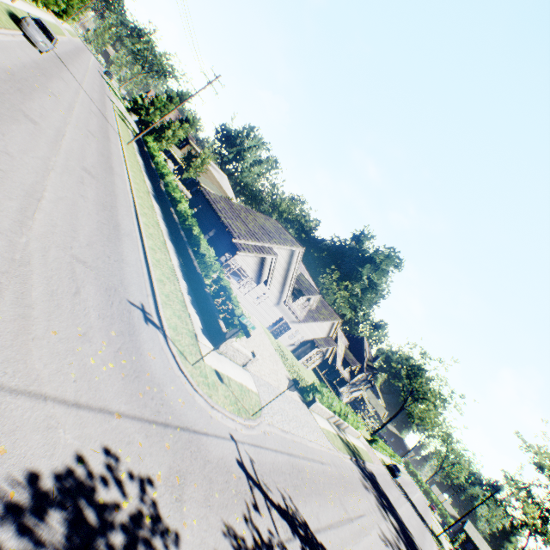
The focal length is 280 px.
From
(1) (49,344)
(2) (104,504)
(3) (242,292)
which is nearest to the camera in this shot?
(2) (104,504)

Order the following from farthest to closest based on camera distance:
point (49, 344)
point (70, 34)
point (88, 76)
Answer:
point (70, 34) > point (88, 76) > point (49, 344)

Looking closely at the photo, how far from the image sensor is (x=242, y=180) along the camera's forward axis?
78.8 m

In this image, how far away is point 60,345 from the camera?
5.36 metres

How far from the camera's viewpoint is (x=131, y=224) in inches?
538

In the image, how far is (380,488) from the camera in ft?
88.8

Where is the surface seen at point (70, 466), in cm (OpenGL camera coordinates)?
(-306, -287, -412)

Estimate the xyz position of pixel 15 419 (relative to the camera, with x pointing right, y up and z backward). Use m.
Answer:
(-3.67, -2.05, -3.90)

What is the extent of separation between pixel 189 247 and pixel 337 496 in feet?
53.2

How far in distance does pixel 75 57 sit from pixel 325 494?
58679 millimetres

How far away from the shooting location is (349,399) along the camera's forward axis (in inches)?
2313

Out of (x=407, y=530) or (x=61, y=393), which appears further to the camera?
(x=407, y=530)

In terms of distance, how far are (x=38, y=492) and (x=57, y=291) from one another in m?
4.06

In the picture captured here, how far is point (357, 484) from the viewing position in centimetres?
1959

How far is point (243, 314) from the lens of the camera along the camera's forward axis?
13.7 metres

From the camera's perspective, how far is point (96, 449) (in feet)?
15.2

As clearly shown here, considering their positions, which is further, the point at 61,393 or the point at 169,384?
the point at 169,384

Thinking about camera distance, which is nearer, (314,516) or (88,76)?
(314,516)

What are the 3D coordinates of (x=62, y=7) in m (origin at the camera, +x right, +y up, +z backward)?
(-31.23, 39.30, -40.38)

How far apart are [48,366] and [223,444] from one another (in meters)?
5.28

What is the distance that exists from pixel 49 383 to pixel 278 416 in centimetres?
1161

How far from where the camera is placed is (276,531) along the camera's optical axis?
24.9ft

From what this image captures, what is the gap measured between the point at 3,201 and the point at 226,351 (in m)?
9.27
